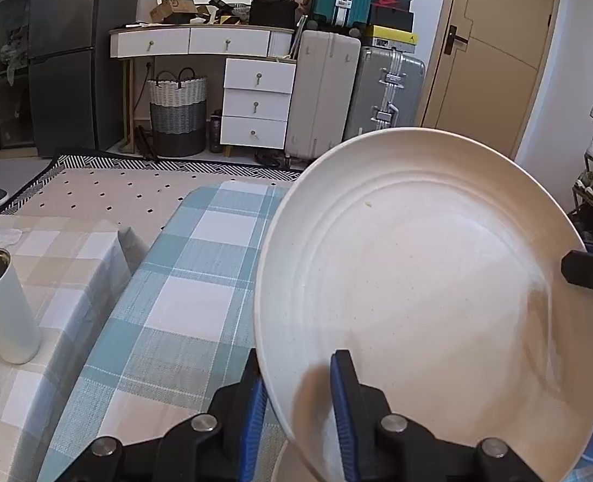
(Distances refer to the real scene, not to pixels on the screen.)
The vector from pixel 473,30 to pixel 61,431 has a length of 3.43 m.
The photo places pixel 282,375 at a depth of 0.12 m.
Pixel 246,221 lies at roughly 0.59 m from the camera.
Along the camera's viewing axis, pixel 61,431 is 0.23 m out.
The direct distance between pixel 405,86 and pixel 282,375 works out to 2.30 m.
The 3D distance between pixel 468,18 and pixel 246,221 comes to 2.99 m.
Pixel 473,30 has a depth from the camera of 2.22 m.
